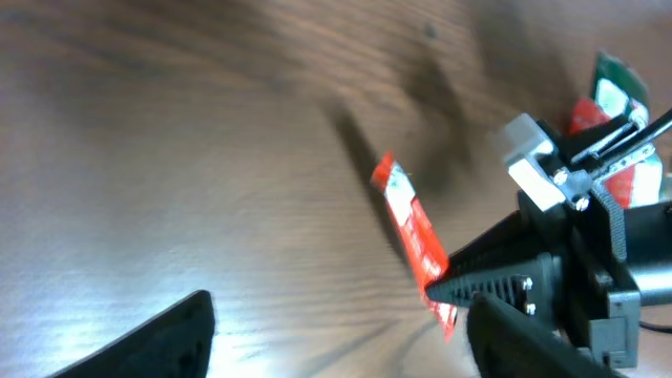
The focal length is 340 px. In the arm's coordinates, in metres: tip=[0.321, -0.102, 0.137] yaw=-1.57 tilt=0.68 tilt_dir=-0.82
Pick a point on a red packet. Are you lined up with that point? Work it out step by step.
Red packet: pixel (425, 252)
Going straight down, the gripper lands at: (222, 237)
Gap right in the image: about 0.112 m
Gap up in the image: about -0.008 m
Image right, in the arm's axes = (cos(yaw), sin(yaw)) = (cos(-1.57), sin(-1.57)) = (0.001, -1.000)
Image up, in the arm's axes = (-sin(yaw), cos(yaw)) = (1.000, 0.001)
Move = gap right * image right + gap up * image up = 0.112 * (0.001, -1.000) + (-0.008) * (1.000, 0.001) = (-0.008, -0.112) m
Goal = tip + move = (0.321, -0.102) + (-0.008, -0.112) = (0.313, -0.214) m
Length of the move = sqrt((-0.008)^2 + (-0.112)^2) = 0.112 m
Lined up (within 0.02 m)? 0.112 >= 0.02, so no
